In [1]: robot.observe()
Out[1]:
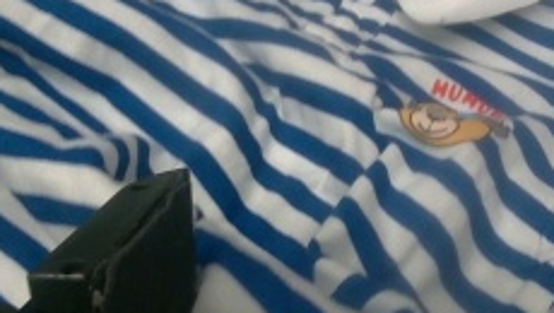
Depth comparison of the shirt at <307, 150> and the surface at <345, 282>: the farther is the shirt at <307, 150>.
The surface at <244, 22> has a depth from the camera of 0.227 meters.
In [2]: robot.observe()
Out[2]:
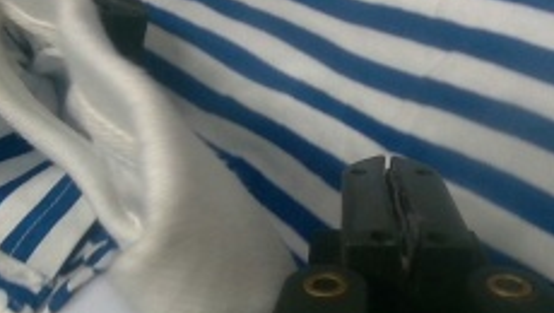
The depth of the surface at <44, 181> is 0.190 meters.
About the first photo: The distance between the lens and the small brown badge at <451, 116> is 0.186 meters.
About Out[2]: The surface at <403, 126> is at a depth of 0.152 meters.
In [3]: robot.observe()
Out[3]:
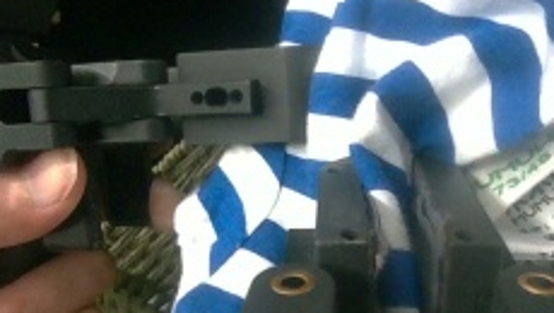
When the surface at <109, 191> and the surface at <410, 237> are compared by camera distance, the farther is the surface at <109, 191>.
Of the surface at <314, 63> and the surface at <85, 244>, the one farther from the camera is the surface at <85, 244>.
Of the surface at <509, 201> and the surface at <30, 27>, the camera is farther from the surface at <30, 27>.
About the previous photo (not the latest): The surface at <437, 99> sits 0.150 meters from the camera.
